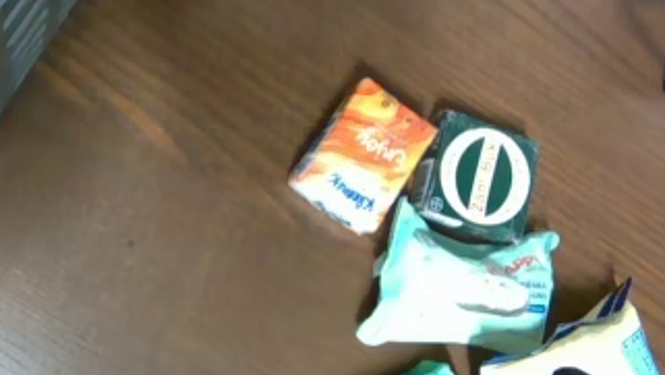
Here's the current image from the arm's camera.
> Give the depth of the spot at 83,359 relative to the camera. In cm, please.
~34.5 cm.
> Looking at this photo, is the spot at 659,1 farther from the camera than the spot at 112,148?
Yes.
> Looking at this photo, what's the depth of the spot at 233,349? In cm, please.
~37.3 cm.
> What's the depth to the spot at 181,266? In cm, please.
~36.8 cm.
> what depth is the spot at 587,143 at
In cm, please.
~46.7 cm.
> Please tell me the depth of the spot at 251,262 as seen from the camera. In cm, please.
~38.2 cm.
